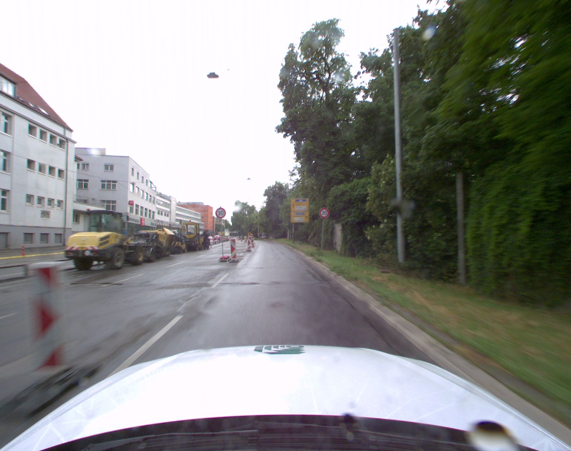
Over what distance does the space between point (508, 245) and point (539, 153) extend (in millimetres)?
3788

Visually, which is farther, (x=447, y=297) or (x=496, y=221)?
(x=496, y=221)

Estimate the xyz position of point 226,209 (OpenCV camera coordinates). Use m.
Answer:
(-3.27, -0.86, 16.72)

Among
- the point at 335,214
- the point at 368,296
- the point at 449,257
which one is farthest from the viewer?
the point at 335,214

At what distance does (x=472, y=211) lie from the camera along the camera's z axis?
10.6 m

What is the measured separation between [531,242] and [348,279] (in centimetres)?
499

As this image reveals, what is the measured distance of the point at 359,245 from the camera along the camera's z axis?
17792 millimetres

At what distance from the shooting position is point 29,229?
3175 centimetres

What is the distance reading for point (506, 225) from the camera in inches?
360

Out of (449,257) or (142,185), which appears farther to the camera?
(142,185)

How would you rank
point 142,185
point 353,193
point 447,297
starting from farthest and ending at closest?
1. point 142,185
2. point 353,193
3. point 447,297

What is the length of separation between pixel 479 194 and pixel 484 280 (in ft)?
9.52

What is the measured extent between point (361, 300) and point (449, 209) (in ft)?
30.0

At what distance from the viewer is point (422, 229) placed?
13841 millimetres

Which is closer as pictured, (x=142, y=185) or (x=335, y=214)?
(x=335, y=214)

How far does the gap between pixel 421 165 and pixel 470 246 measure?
3210mm

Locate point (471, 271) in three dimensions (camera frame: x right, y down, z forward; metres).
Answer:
(6.22, 1.52, 10.45)

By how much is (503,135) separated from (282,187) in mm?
62680

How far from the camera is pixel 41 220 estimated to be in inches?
1321

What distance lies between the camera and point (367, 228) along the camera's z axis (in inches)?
662

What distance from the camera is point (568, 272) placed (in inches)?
318

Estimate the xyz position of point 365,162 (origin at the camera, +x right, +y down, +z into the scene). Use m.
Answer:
(5.90, -4.57, 22.84)

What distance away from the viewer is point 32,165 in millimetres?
32497
